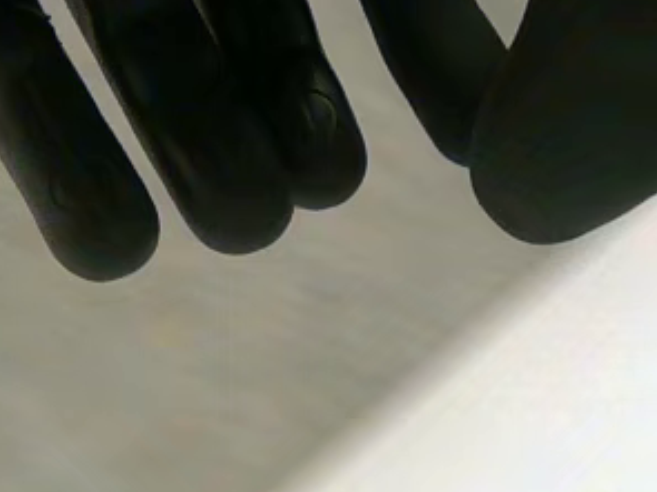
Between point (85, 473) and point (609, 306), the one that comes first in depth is point (609, 306).
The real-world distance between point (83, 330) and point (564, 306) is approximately 33.1 cm.
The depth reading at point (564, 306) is 58.9 cm.
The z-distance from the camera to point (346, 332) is 63.3 cm.
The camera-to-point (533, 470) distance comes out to 44.4 cm.
